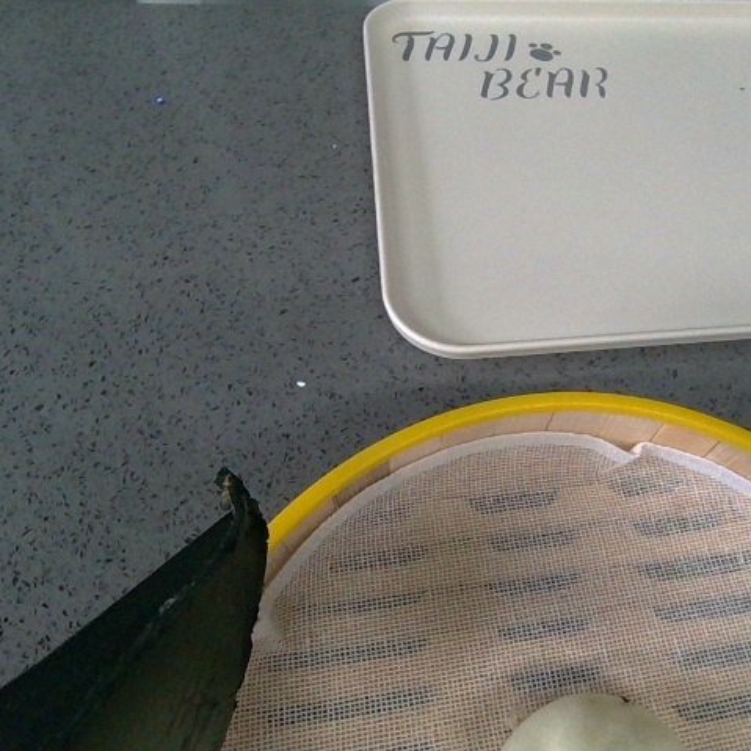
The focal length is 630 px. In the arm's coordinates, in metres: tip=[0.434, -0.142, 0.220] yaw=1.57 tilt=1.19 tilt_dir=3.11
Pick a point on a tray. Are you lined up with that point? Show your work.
Tray: pixel (605, 173)
Spot straight below the gripper: (465, 672)
Error right in the picture: about 0.077 m
Error up in the picture: about 0.256 m
Picture right, in the arm's axes = (cos(yaw), sin(yaw)) = (cos(1.57), sin(1.57)) = (0.001, 1.000)
Picture up, in the arm's axes = (-sin(yaw), cos(yaw)) = (-1.000, 0.001)
Move = error right * picture right + error up * picture up = 0.077 * (0.001, 1.000) + 0.256 * (-1.000, 0.001) = (-0.256, 0.077) m
New position = tip + move = (0.434, -0.142) + (-0.256, 0.077) = (0.178, -0.065) m
Length of the move = sqrt((-0.256)^2 + 0.077^2) = 0.267 m
Lined up (within 0.02 m)? 0.267 >= 0.02, so no
